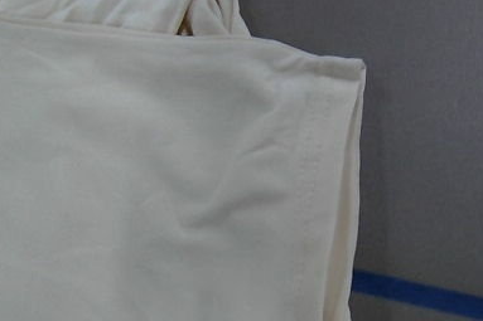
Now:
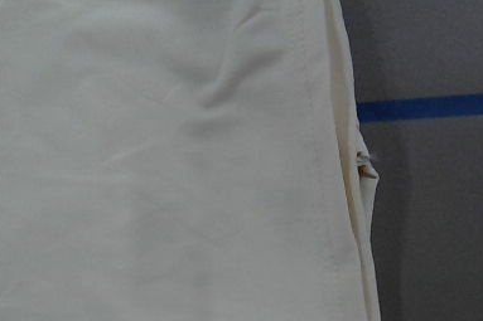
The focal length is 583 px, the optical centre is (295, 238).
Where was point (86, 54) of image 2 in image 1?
[68, 130]
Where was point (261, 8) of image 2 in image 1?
[274, 140]
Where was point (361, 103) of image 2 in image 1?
[357, 272]
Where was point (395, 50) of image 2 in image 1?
[404, 226]
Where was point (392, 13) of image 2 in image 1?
[409, 187]
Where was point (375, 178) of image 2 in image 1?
out of view
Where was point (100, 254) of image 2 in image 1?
out of view
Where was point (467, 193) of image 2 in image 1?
out of view
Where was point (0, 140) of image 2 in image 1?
out of view
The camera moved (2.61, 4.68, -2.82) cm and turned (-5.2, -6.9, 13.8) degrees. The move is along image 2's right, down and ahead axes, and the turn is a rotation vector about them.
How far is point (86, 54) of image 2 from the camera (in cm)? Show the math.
In image 1: (68, 130)
Lens distortion: small
Without the rotation = (68, 130) rotated by (5.2, 6.9, -13.8) degrees = (117, 128)
Parallax in y = 128 - 54 = 74 px
Pixels from centre = 128 - 238 = -110 px
Depth = (focal length × move down - pixels from centre × move ahead) / parallax = (583 × 4.68 - (-110) × (-2.82)) / 74 = (2728.44 - 310.2) / 74 = 2418.24 / 74 = 32.7 cm
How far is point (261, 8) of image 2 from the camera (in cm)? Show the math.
In image 1: (274, 140)
Lens distortion: small
Without the rotation = (274, 140) rotated by (5.2, 6.9, -13.8) degrees = (314, 85)
Parallax in y = 85 - 8 = 77 px
Pixels from centre = 85 - 238 = -153 px
Depth = (focal length × move down - pixels from centre × move ahead) / parallax = (583 × 4.68 - (-153) × (-2.82)) / 77 = (2728.44 - 431.46) / 77 = 2296.98 / 77 = 29.8 cm
